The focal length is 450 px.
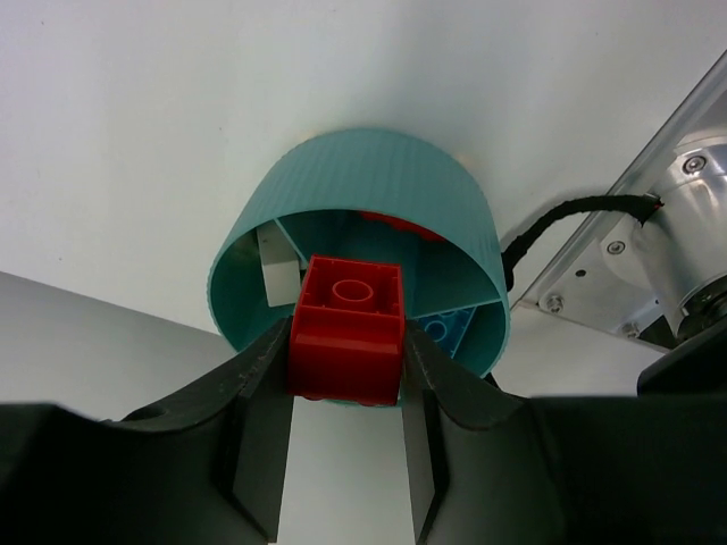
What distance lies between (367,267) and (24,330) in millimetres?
435

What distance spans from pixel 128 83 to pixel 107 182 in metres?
0.079

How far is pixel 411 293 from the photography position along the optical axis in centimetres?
21.6

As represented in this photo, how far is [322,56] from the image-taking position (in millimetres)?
224

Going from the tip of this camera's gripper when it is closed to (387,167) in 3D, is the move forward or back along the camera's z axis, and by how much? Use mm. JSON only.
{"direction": "forward", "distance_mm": 47}

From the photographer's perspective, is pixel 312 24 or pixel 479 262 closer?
pixel 479 262

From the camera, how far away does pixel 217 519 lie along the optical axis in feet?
0.230

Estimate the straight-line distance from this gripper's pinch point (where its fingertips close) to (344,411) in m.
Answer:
0.359

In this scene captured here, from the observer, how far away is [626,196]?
233 mm

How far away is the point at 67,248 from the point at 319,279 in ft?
0.968

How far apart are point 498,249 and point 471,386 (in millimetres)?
143

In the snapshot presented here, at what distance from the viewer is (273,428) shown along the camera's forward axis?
10.5cm

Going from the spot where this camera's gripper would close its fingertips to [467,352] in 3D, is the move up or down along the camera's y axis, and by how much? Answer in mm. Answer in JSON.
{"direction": "down", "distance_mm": 26}

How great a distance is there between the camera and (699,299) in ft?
0.649

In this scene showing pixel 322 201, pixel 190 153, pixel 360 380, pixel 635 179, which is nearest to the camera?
pixel 360 380

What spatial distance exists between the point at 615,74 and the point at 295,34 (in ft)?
0.512

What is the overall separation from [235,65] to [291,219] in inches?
4.06

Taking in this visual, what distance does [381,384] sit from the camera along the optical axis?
0.130 meters

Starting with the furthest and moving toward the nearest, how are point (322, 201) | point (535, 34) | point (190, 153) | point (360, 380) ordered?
point (190, 153) > point (535, 34) > point (322, 201) > point (360, 380)

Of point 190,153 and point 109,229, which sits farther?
point 109,229

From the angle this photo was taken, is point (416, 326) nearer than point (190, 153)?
Yes

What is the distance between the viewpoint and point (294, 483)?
1.385ft

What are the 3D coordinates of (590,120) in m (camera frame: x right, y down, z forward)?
(0.115, -0.079, 0.228)

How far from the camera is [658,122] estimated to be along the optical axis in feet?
0.734

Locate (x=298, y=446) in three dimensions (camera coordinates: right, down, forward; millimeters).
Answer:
(-70, 174, 444)

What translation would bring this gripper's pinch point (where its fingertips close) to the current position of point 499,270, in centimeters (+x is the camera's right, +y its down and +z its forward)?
(6.5, -2.0, 4.9)

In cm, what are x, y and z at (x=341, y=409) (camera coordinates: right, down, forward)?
(-2.9, 14.8, 48.3)
